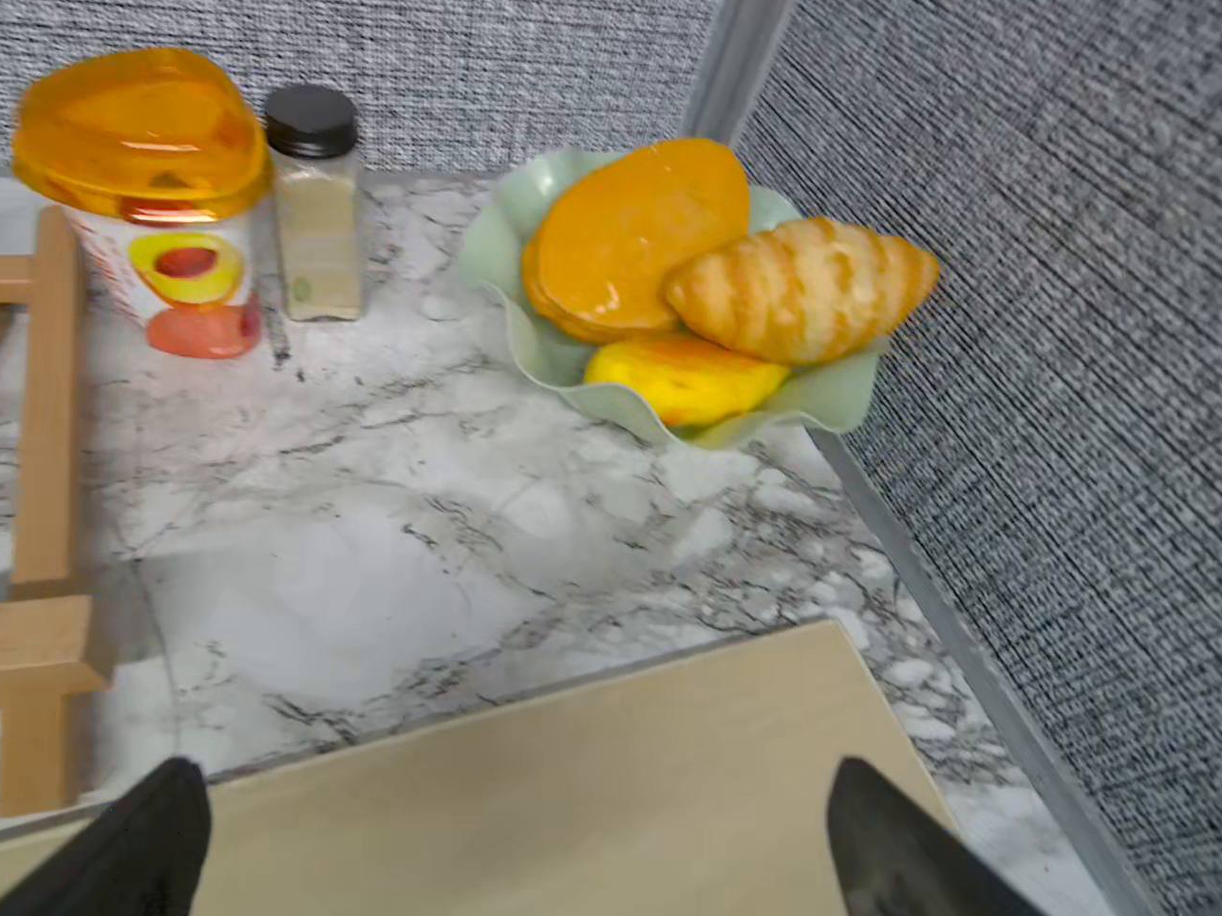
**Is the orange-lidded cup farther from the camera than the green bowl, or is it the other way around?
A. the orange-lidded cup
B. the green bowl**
B.

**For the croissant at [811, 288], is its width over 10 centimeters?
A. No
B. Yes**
A.

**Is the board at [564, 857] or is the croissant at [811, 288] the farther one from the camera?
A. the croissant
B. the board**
A.

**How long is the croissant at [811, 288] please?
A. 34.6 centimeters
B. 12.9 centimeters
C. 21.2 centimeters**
B.

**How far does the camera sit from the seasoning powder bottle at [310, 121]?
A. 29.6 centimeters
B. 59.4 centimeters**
A.

